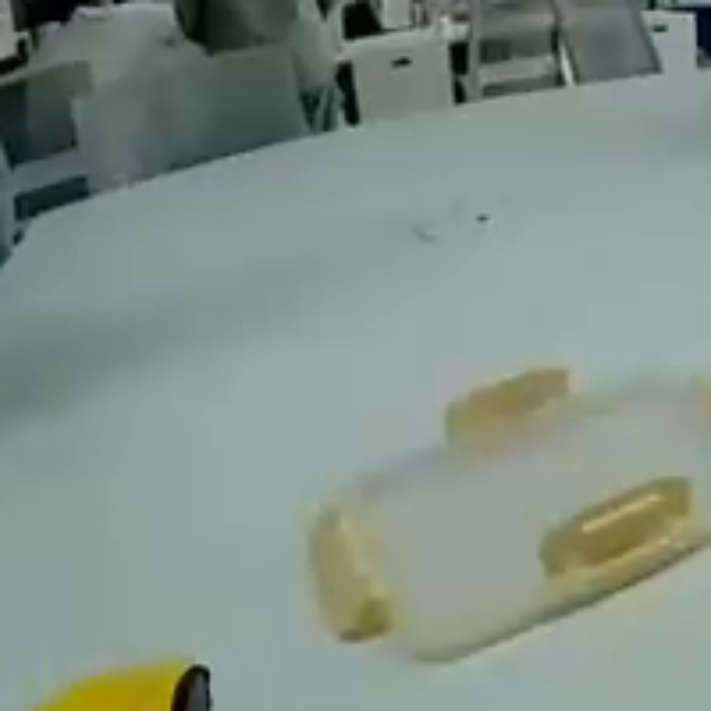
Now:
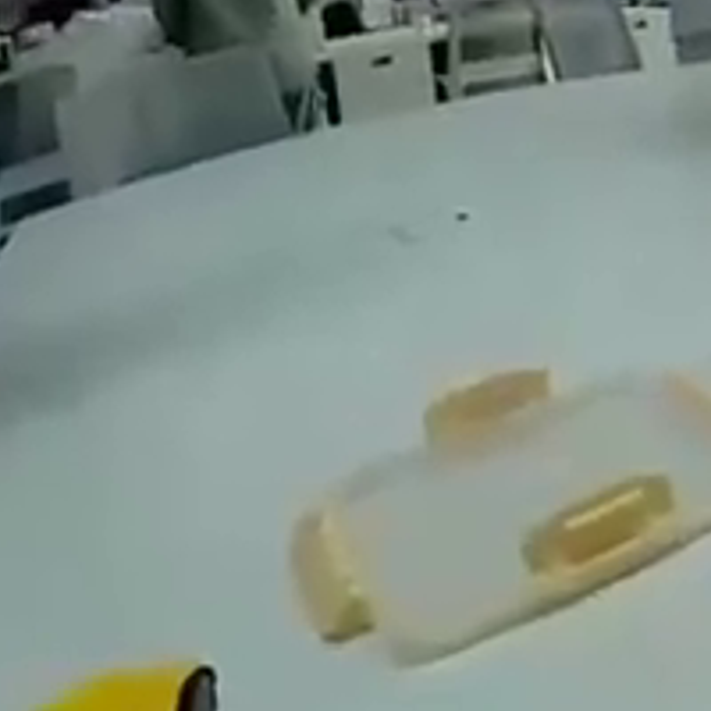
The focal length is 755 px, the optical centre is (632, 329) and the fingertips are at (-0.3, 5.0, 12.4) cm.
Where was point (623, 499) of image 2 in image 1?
[642, 502]
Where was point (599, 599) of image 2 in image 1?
[616, 601]
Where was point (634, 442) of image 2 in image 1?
[654, 445]
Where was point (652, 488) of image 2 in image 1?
[670, 492]
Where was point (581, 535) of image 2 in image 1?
[598, 537]
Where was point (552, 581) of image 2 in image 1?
[569, 582]
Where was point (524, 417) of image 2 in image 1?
[545, 416]
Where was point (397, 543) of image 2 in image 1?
[416, 542]
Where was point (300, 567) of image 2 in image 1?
[318, 564]
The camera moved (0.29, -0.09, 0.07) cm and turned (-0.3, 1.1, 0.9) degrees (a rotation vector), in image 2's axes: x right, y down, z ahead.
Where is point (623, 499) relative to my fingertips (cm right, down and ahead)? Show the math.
Match in image 1: (642, 502)
Lens distortion: small
Corrected for the turn = (642, 502) rotated by (0.3, -1.1, -0.9) degrees = (630, 498)
Shift in x = 630 - 623 = 7 px, too small to triangulate
Estimated depth: about 26.0 cm
Right of the camera = (x - centre x) * depth / focal length = (623 - 632) * 26.0 / 755 = -0.3 cm
Down from the camera = (y - centre y) * depth / focal length = (499 - 329) * 26.0 / 755 = 5.9 cm
Offset = (right, down, depth) - fingertips = (-0.3, 5.9, 26.0) - (-0.3, 5.0, 12.4) = (0.0, 0.9, 13.6) cm
Would the fingertips close on that exact spot? no
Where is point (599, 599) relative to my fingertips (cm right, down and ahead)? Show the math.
Match in image 1: (616, 601)
Lens distortion: small
Corrected for the turn = (616, 601) rotated by (0.3, -1.1, -0.9) degrees = (606, 597)
Shift in x = 606 - 599 = 7 px, too small to triangulate
Estimated depth: about 25.8 cm
Right of the camera: about -1.2 cm
Down from the camera: about 9.7 cm
Offset = (right, down, depth) - fingertips = (-1.2, 9.7, 25.8) - (-0.3, 5.0, 12.4) = (-0.9, 4.7, 13.4) cm
Would the fingertips close on that exact spot? no
